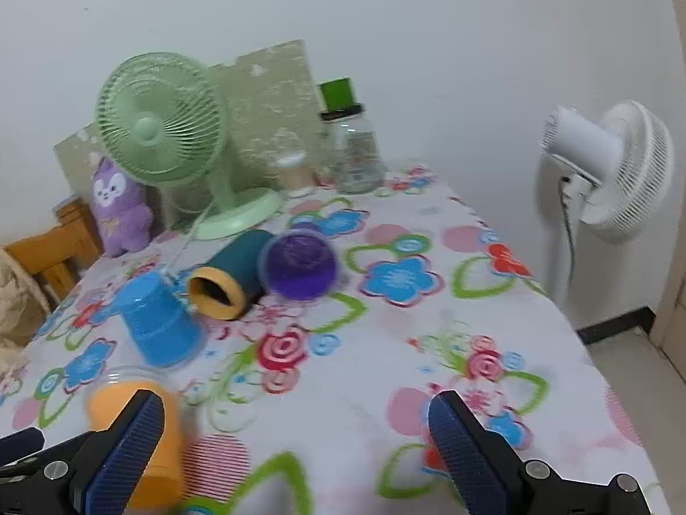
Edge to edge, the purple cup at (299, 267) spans 76 millimetres.
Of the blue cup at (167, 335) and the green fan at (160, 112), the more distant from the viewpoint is the green fan.
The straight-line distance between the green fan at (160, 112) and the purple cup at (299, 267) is 305 millimetres.
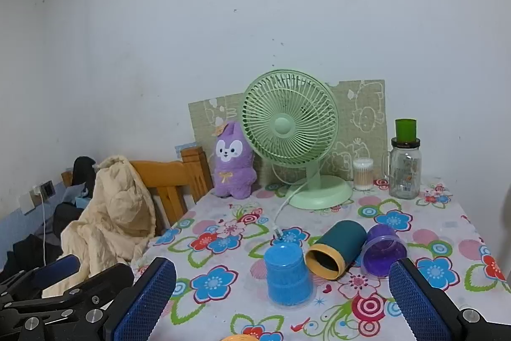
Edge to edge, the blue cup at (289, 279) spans 59 millimetres.
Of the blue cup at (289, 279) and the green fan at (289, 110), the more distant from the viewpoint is the green fan.
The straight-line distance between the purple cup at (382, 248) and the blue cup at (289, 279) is 152 millimetres.
